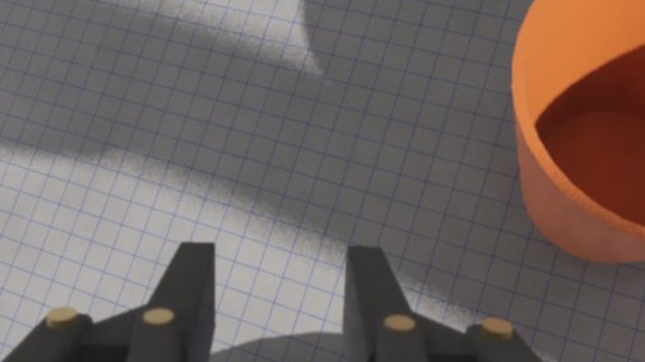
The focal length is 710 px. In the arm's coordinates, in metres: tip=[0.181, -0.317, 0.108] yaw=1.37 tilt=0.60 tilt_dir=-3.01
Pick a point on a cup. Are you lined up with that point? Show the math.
Cup: pixel (632, 96)
Going straight down, the gripper lands at: (352, 327)
Offset right in the picture ≈ 0.102 m
Offset up in the picture ≈ 0.083 m
Picture right, in the arm's axes = (cos(yaw), sin(yaw)) = (cos(1.37), sin(1.37)) = (0.199, 0.980)
Picture up, in the arm's axes = (-sin(yaw), cos(yaw)) = (-0.980, 0.199)
Move = offset right * picture right + offset up * picture up = 0.102 * (0.199, 0.980) + 0.083 * (-0.980, 0.199) = (-0.061, 0.116) m
Target = tip + move = (0.181, -0.317) + (-0.061, 0.116) = (0.120, -0.201) m
Distance to move = sqrt((-0.061)^2 + 0.116^2) = 0.131 m
Lined up (within 0.02 m)? 0.131 >= 0.02, so no
